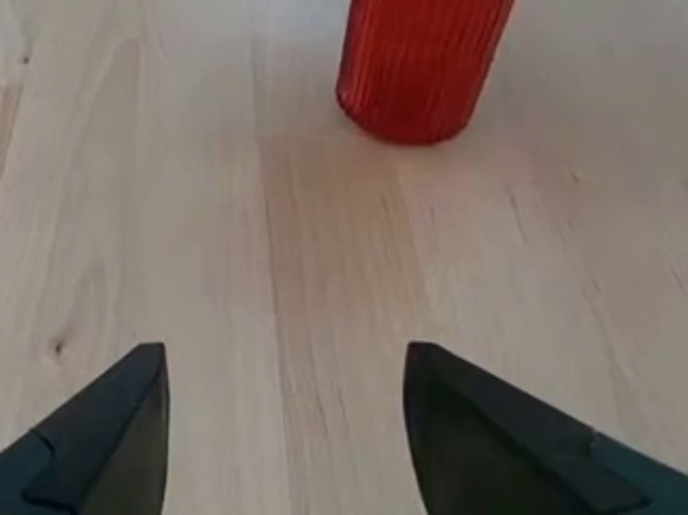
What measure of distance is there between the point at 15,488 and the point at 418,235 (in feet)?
0.61

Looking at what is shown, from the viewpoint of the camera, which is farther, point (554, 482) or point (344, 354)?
point (344, 354)

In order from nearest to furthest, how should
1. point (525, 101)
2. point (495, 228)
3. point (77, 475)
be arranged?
point (77, 475) < point (495, 228) < point (525, 101)

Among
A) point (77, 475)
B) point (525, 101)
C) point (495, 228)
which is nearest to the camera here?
point (77, 475)

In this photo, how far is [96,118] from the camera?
25.6 cm

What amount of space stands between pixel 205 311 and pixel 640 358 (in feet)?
0.41

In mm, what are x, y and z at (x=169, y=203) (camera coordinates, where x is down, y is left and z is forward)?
(-19, 60, 232)

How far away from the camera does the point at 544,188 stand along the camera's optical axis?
25.2 centimetres

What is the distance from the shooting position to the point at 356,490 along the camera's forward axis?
0.585 feet

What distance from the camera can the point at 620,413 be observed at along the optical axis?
0.20 m

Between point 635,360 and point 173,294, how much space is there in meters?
0.13

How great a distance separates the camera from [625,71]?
296 millimetres

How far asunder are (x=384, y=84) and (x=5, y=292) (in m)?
0.14

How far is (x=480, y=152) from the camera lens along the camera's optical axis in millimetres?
260

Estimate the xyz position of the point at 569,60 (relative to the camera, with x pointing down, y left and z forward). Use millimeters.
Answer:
(-79, -88, 298)

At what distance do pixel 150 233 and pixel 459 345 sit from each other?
10.3 cm

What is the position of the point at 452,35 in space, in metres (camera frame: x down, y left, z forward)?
(-0.070, -0.033, 0.230)

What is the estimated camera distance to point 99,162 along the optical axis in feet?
0.79

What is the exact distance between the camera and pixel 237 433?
184mm

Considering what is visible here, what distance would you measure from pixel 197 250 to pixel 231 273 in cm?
1.5

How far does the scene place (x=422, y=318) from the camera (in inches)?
8.41

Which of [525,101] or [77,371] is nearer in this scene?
[77,371]

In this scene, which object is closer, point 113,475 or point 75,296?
point 113,475
